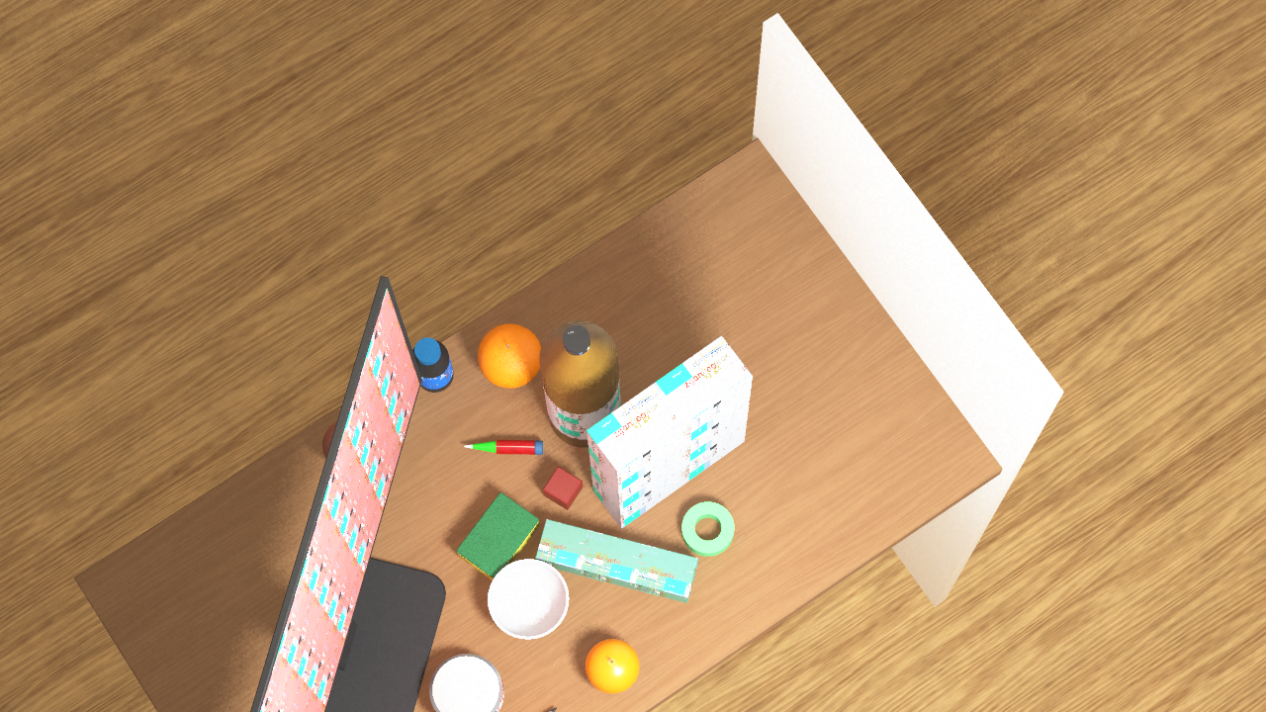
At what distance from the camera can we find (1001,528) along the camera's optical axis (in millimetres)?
3878

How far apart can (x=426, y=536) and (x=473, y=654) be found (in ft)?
0.529

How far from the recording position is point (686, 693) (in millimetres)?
3813

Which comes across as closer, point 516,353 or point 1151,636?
point 516,353

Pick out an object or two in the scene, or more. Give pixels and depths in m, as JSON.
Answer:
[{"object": "bottle", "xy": [433, 365], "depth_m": 2.984}]

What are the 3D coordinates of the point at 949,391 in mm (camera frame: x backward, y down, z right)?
(-3046, 42, 379)

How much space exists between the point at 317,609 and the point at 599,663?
0.408 m

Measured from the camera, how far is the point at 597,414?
9.566ft

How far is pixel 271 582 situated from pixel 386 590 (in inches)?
5.44

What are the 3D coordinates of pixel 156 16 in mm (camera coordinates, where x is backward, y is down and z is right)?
(-4133, -554, -776)

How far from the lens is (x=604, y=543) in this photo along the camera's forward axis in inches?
117.09

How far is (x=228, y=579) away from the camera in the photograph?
3.005m

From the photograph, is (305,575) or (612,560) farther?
(612,560)

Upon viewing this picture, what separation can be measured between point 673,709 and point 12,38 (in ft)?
5.021

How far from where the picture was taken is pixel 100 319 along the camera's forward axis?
3.988 meters

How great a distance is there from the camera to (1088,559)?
386.4 centimetres

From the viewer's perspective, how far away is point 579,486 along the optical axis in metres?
3.000
